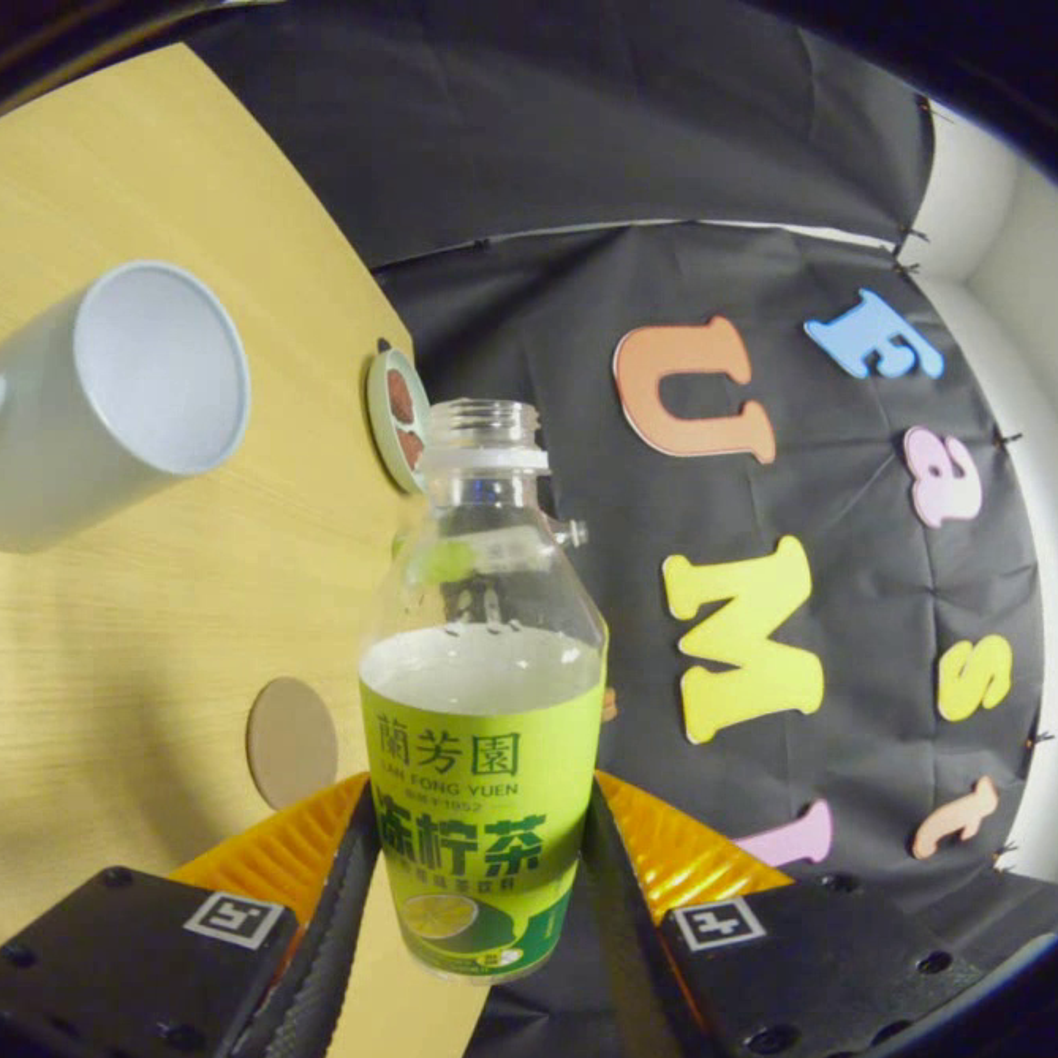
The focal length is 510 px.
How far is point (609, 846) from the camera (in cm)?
10.7
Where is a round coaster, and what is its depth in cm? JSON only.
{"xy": [293, 737], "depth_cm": 34.1}
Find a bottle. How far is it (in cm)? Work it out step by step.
Position in the image: (483, 646)
Edge pixels: (361, 679), (600, 702)
Size in pixels = √((600 - 361)² + (702 - 679)²) = 240 px
Real size ≈ 5.7 cm
Distance = focal length × real size / size in pixels = 510 × 5.7 / 240 = 12.1 cm
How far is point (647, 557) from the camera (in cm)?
77.7
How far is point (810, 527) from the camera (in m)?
0.76
